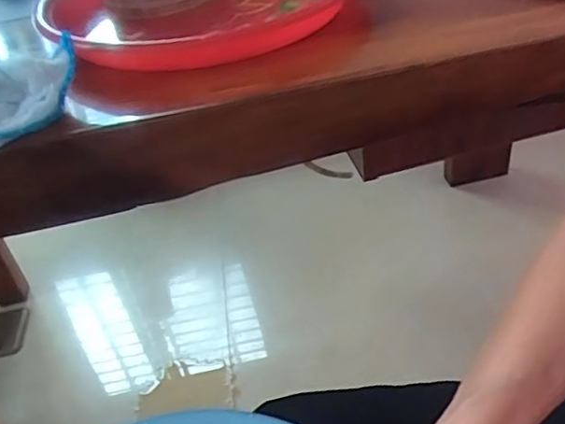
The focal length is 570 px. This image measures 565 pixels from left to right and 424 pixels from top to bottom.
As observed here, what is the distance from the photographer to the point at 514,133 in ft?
2.385

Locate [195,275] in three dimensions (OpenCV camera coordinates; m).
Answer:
(-0.205, 0.148, 1.376)

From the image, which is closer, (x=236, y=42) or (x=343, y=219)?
(x=236, y=42)

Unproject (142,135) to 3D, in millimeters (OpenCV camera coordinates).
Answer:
(-97, -53, 399)

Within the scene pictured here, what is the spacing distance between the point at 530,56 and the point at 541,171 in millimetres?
1102

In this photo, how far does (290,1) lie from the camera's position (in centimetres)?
52.7

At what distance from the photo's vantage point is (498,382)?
31.9 cm

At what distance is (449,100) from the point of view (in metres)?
0.422

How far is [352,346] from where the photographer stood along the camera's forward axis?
1.271m

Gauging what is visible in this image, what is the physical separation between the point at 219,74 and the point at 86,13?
0.215m

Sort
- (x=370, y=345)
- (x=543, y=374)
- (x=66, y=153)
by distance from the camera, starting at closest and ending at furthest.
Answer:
1. (x=543, y=374)
2. (x=66, y=153)
3. (x=370, y=345)

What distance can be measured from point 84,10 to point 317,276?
855mm

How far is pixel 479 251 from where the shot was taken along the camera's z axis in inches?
54.07

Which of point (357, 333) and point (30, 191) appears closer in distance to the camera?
point (30, 191)

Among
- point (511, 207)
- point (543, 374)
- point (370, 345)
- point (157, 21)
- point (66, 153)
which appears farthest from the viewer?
point (511, 207)

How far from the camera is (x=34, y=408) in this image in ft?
3.640

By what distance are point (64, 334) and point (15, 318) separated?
186 mm

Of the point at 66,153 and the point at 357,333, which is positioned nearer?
the point at 66,153

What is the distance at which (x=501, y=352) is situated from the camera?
0.330 meters

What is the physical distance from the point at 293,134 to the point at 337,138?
0.034m

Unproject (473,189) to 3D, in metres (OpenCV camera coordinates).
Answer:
(0.468, -0.056, 1.386)

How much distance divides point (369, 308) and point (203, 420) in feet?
2.996

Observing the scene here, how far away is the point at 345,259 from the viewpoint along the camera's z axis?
1.312 meters
